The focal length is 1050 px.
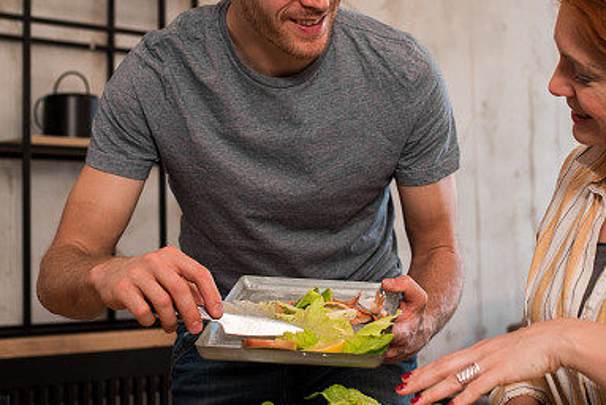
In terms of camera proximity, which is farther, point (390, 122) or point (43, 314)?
point (43, 314)

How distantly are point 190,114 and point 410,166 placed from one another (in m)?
0.45

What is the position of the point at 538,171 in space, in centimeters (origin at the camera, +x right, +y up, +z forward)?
(112, 15, 495)

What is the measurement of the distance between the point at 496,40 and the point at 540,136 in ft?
1.80

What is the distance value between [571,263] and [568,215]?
0.11 m

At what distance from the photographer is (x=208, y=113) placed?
203cm

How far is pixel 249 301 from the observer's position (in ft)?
5.28

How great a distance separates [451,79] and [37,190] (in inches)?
77.8

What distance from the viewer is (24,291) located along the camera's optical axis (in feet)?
10.4

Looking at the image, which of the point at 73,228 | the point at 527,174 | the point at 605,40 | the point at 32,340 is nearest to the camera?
the point at 605,40

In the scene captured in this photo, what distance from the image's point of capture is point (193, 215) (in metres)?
2.09

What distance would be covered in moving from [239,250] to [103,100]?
39cm

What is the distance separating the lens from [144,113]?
2.02m

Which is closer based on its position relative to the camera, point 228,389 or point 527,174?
point 228,389

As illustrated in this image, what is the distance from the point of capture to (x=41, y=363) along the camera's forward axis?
9.65 feet

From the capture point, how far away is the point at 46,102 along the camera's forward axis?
3088 mm

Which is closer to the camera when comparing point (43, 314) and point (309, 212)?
point (309, 212)

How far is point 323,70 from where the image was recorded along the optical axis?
205cm

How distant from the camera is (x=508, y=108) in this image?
188 inches

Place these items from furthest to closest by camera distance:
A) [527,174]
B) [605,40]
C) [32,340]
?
[527,174] → [32,340] → [605,40]

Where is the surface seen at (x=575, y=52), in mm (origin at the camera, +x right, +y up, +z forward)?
(398, 218, 1509)

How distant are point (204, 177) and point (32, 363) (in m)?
1.17

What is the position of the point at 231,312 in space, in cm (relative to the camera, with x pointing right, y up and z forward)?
(-10, -15, 148)
